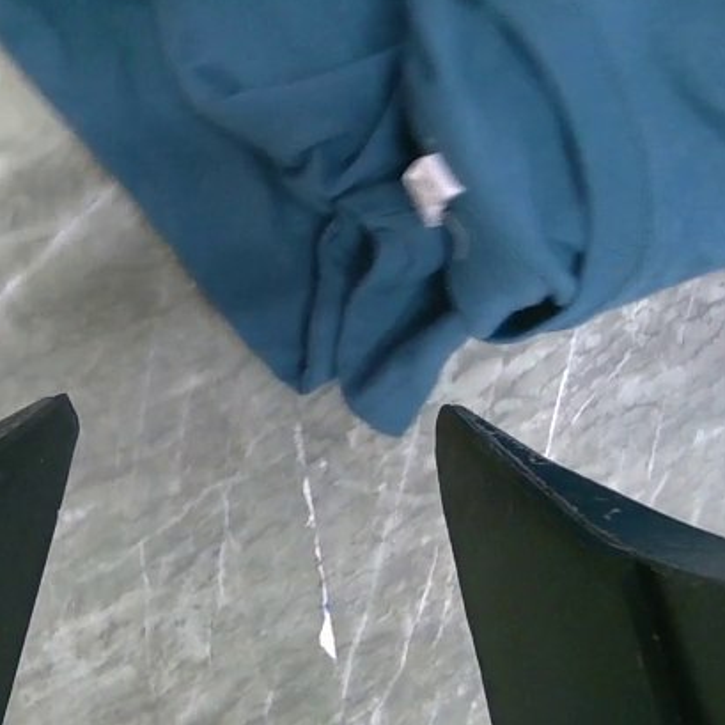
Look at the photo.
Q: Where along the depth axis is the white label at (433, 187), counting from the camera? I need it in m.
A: Approximately 0.200 metres
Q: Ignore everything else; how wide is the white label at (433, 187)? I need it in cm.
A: Approximately 1.4 centimetres
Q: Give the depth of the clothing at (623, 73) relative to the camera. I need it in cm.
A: Approximately 20.2 centimetres
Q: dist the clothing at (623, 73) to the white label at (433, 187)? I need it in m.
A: Approximately 0.066 metres
